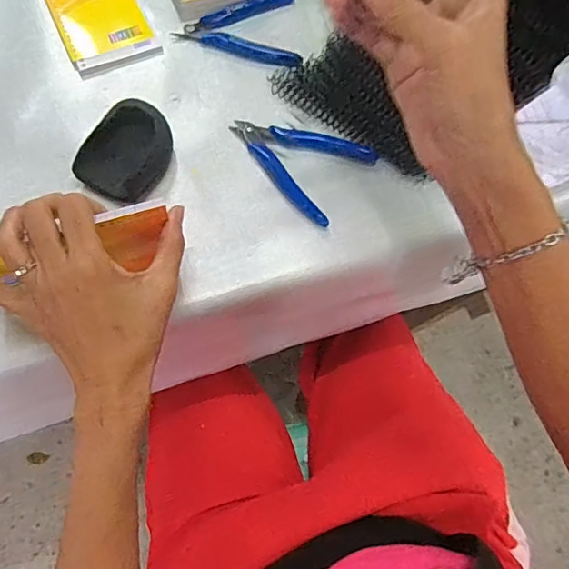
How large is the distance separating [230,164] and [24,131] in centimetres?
17.8

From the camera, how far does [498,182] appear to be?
11.79 inches

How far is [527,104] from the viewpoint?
18.88 inches

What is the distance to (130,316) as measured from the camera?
1.059 feet

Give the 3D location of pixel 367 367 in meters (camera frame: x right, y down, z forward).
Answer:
(0.094, 0.097, 0.619)

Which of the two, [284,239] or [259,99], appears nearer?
[284,239]

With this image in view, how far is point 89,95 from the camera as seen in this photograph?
0.452m

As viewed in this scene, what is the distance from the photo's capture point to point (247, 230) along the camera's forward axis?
16.57 inches

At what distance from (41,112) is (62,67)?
0.049 meters

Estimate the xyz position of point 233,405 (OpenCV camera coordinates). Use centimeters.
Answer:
(-5.8, 13.4, 57.3)

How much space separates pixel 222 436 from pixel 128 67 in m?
0.372

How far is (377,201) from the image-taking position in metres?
0.451

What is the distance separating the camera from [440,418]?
1.864 ft

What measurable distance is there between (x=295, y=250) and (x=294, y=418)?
0.307m

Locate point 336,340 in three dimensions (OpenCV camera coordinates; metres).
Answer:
(0.062, 0.070, 0.662)

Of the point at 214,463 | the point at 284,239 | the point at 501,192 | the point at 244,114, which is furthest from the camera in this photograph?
the point at 214,463

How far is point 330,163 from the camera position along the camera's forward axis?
458 mm

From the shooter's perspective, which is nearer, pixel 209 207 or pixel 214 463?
pixel 209 207

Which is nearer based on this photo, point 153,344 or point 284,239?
point 153,344

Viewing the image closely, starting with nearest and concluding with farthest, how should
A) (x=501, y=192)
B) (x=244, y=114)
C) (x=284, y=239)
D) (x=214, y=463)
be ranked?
(x=501, y=192) < (x=284, y=239) < (x=244, y=114) < (x=214, y=463)

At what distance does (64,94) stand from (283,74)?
195 mm

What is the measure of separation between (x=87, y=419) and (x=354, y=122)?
324mm

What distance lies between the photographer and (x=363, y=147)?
1.514ft
